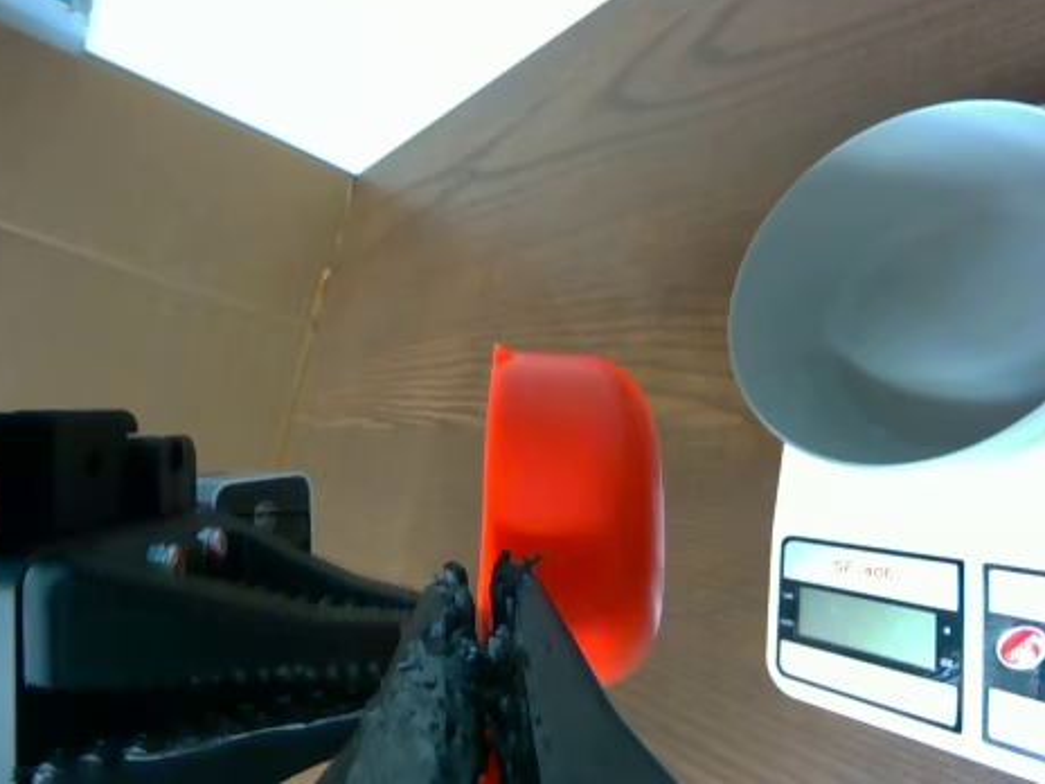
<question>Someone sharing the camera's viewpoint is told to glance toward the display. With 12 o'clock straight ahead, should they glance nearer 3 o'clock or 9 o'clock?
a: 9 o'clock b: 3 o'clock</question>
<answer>b: 3 o'clock</answer>
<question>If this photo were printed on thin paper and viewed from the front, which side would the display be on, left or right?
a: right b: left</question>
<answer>a: right</answer>
